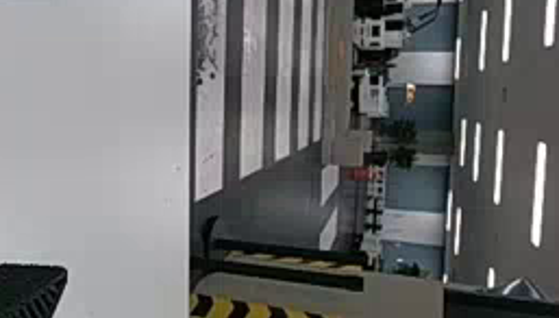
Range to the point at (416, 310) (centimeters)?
Its depth is about 245.7 cm.
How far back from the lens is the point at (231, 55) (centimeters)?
288.7 cm.
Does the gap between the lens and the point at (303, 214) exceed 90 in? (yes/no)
yes
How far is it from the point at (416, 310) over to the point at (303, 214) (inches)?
That's roughly 124.6 in.
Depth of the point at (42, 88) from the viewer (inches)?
About 13.7 in.
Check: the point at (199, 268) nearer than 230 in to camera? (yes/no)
yes
